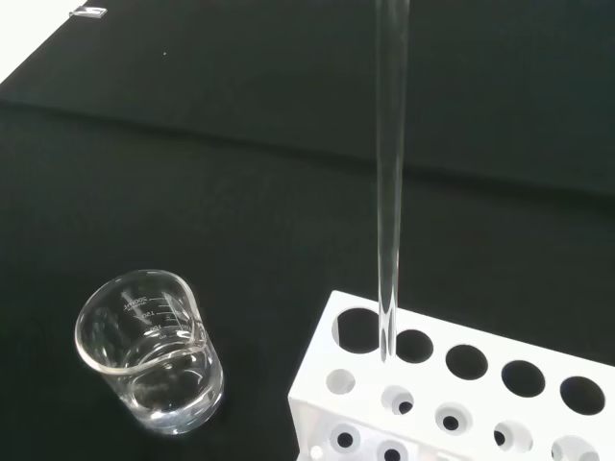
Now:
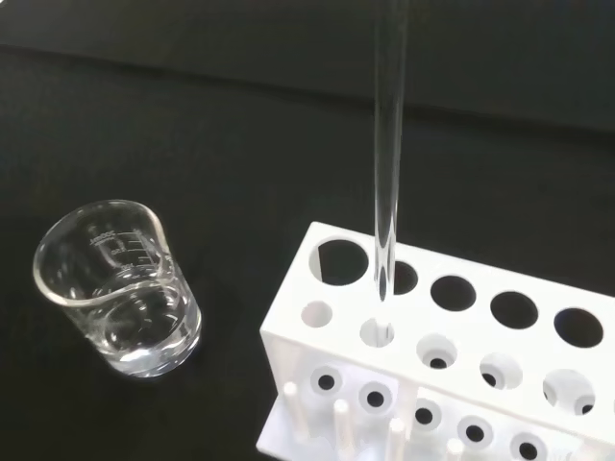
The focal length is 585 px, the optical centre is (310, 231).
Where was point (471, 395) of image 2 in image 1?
out of view
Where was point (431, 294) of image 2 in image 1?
[446, 362]
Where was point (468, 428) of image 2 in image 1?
out of view
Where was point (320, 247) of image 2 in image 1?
[340, 315]
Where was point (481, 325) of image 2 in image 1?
[494, 393]
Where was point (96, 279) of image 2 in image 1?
[127, 340]
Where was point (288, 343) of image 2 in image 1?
[314, 408]
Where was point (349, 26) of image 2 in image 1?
[357, 87]
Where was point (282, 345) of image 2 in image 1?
[307, 409]
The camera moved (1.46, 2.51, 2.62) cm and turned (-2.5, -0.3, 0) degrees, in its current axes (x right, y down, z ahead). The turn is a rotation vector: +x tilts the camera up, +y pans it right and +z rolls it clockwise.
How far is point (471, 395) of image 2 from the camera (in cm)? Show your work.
Match in image 1: out of view, so can't triangulate
Depth by eye ≈ 26.1 cm
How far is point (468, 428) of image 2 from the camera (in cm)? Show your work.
Match in image 1: out of view, so can't triangulate
Depth by eye ≈ 33.7 cm
